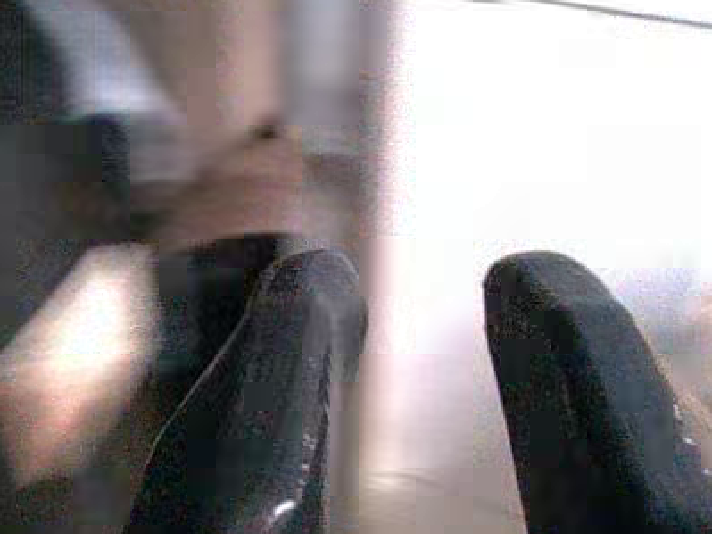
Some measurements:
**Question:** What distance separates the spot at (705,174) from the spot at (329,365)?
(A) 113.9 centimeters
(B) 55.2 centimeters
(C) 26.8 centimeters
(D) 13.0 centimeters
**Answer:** (C) 26.8 centimeters

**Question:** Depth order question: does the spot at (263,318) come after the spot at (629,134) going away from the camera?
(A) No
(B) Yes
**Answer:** (A) No

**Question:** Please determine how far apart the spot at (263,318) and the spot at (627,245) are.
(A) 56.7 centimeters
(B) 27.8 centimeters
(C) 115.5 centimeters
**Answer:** (B) 27.8 centimeters

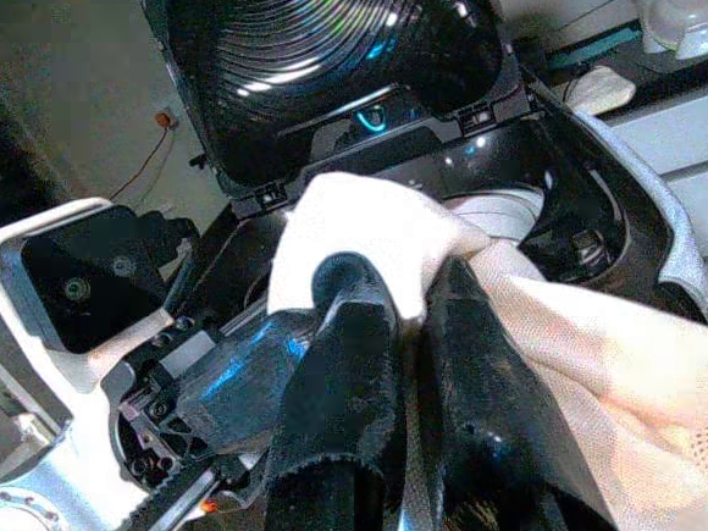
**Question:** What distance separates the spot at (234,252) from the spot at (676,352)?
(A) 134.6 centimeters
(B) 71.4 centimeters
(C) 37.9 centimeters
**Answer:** (B) 71.4 centimeters

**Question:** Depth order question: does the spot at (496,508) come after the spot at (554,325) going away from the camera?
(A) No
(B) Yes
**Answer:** (A) No

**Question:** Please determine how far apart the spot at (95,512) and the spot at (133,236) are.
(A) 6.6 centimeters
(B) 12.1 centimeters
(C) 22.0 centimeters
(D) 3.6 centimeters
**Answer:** (B) 12.1 centimeters

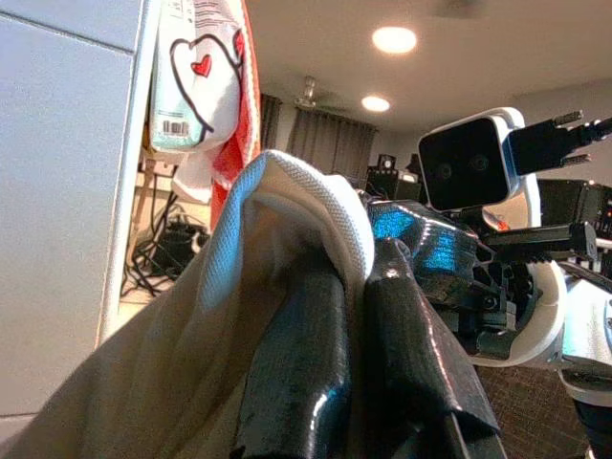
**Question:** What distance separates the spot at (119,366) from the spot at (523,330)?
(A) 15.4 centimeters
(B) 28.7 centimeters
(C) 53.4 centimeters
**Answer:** (A) 15.4 centimeters

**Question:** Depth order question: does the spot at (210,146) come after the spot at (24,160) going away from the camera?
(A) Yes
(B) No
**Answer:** (A) Yes

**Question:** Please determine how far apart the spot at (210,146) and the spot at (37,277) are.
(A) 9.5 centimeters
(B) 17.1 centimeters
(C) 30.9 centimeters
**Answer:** (C) 30.9 centimeters

